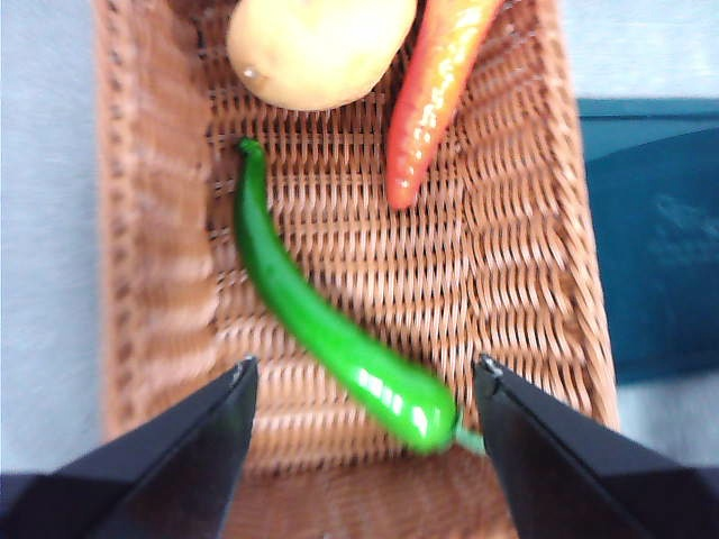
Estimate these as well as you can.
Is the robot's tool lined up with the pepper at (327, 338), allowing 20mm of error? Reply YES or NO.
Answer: NO
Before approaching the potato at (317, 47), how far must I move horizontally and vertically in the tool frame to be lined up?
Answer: 2.0cm to the left / 8.3cm up
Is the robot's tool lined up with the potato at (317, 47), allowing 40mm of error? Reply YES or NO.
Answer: NO
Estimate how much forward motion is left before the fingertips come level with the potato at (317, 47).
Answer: 10.6cm
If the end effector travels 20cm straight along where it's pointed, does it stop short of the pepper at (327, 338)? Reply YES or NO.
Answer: NO
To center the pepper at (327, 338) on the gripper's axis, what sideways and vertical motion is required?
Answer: 1.7cm to the left / 3.1cm down
